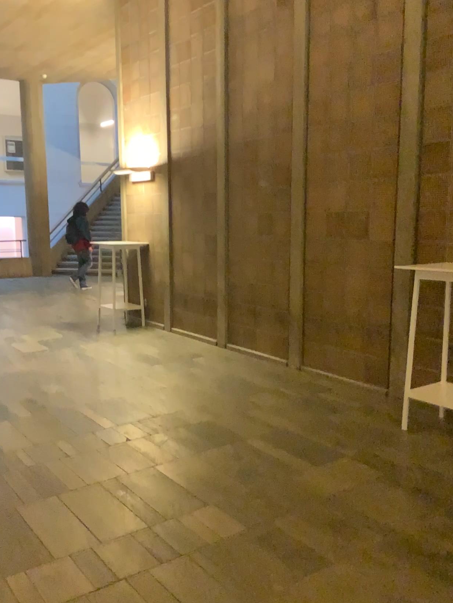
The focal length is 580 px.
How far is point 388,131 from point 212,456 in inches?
115

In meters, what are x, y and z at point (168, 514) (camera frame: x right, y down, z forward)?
(-0.30, 1.09, 3.00)

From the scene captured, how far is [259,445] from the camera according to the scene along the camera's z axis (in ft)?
12.8

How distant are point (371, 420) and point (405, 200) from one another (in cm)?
174

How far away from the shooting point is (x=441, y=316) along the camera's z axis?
4.37m

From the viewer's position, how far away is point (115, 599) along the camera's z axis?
7.63ft

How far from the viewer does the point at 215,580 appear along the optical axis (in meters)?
2.46

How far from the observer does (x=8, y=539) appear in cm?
275

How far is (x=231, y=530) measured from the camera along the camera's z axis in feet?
9.35

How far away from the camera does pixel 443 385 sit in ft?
13.8

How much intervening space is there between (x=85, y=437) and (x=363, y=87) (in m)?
3.57

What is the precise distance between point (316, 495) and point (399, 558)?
66 cm

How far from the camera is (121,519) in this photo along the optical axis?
115 inches

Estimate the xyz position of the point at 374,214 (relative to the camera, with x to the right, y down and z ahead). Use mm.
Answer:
(1241, -730, 4897)

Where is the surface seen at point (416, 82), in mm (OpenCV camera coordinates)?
(1452, -1681, 4479)

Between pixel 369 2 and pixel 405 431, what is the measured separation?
3.43 m

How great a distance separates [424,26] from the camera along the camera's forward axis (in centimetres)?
438
